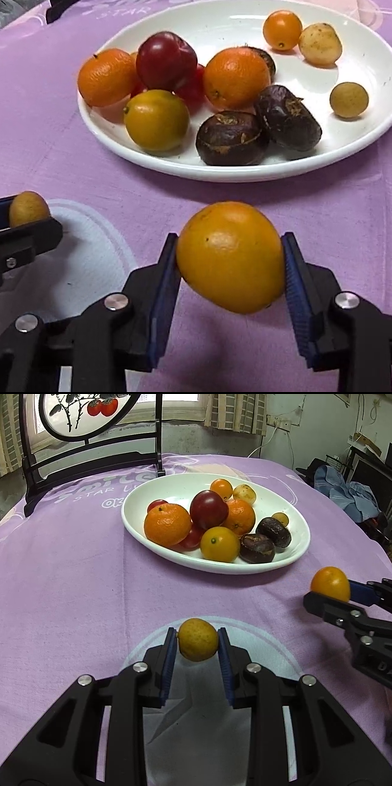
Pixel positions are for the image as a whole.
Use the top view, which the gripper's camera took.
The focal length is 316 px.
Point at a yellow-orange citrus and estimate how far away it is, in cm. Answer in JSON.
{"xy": [156, 120], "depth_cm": 17.4}
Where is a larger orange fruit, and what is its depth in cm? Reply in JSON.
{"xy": [231, 257], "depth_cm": 9.9}
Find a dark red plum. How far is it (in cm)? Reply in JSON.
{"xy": [165, 60], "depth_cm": 18.1}
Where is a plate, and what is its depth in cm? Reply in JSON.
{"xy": [385, 114], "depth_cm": 17.9}
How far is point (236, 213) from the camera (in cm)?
11.0
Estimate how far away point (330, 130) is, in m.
0.203
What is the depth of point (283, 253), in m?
0.109
